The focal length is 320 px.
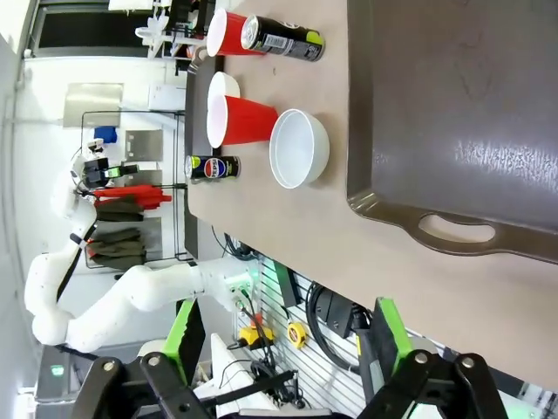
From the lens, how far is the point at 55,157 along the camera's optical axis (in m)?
3.020

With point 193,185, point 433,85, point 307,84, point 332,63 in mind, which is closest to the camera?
point 433,85

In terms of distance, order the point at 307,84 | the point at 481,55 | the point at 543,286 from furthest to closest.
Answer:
the point at 307,84 → the point at 481,55 → the point at 543,286

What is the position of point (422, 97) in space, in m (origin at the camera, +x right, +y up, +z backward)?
(0.152, 0.125, -0.297)

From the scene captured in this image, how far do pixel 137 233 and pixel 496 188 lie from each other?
13.104 feet

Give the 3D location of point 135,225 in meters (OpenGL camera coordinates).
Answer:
(-1.818, -0.128, -3.716)

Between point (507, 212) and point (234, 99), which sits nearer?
point (507, 212)

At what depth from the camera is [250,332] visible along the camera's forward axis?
910mm

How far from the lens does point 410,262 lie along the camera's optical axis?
33.5 centimetres

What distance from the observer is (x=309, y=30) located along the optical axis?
411 millimetres

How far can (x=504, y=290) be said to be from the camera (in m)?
0.235

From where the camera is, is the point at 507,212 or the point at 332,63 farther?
the point at 332,63

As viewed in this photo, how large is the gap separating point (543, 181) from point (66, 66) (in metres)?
4.095

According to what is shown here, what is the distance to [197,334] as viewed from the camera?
121 mm

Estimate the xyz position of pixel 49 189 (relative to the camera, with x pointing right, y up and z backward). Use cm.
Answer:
(-273.9, 30.5, -305.5)

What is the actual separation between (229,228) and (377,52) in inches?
21.84

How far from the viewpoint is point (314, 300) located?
71.1 centimetres

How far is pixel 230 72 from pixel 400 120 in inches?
21.40

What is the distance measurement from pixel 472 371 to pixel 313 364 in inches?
29.40

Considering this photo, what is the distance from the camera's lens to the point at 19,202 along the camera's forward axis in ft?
9.433

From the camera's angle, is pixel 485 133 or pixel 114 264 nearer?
pixel 485 133

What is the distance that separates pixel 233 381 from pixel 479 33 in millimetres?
1117

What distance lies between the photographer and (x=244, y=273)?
98.4 cm
